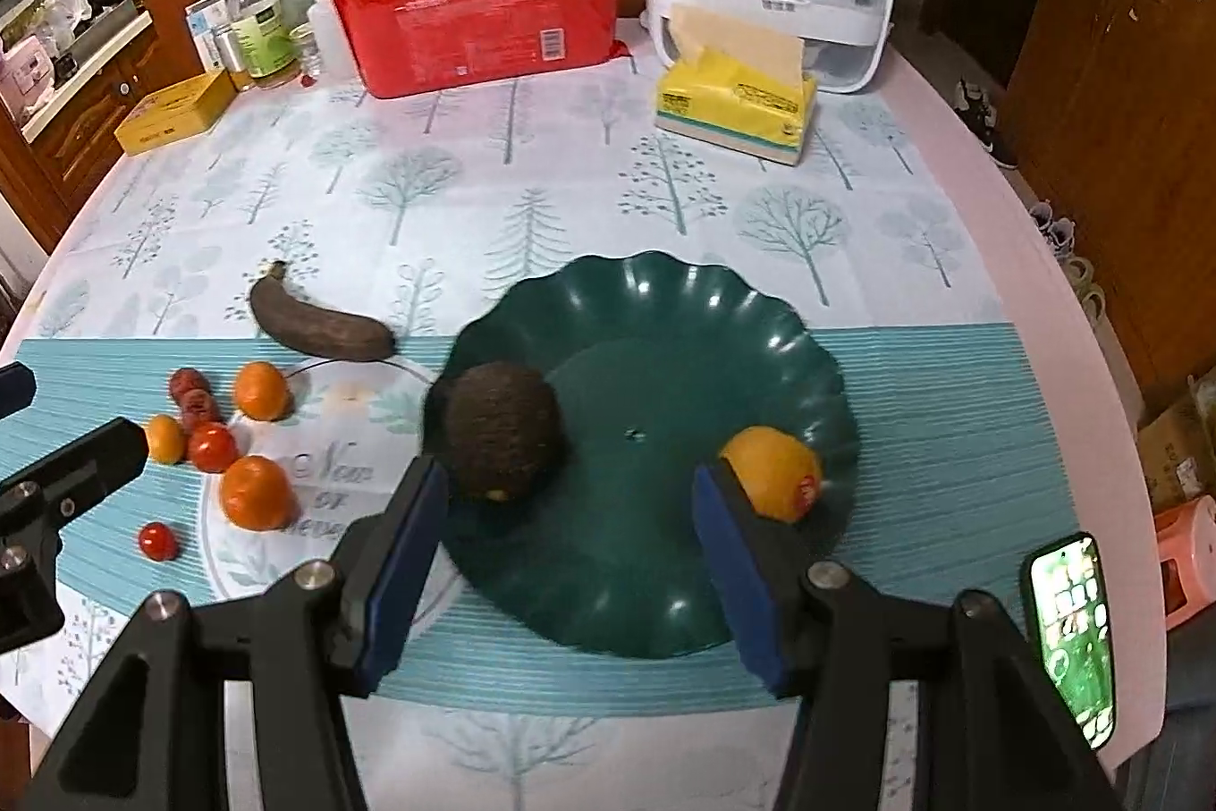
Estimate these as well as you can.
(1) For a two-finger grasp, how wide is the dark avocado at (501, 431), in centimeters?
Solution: 5.7 centimetres.
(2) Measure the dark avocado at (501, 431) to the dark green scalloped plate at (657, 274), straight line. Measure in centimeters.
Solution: 15.0 centimetres.
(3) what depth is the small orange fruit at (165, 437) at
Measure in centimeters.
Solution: 28.9 centimetres.
